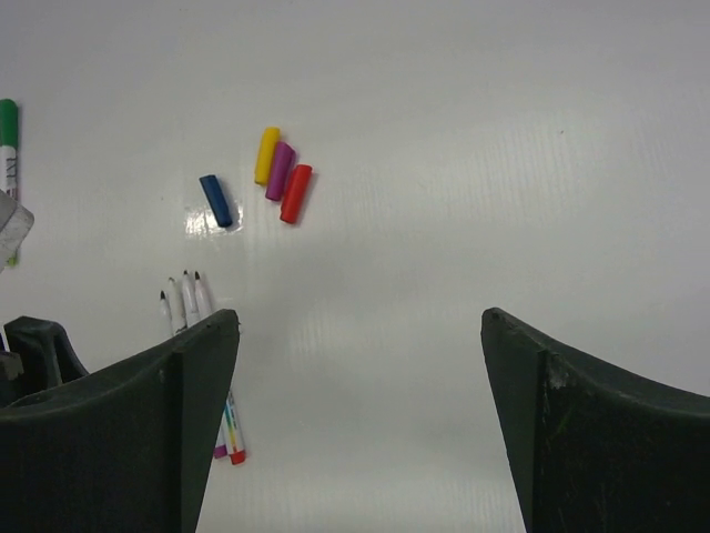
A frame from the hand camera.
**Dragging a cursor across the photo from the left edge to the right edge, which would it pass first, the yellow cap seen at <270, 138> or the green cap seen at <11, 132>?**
the green cap

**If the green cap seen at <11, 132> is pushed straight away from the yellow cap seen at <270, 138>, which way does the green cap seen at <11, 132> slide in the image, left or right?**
left

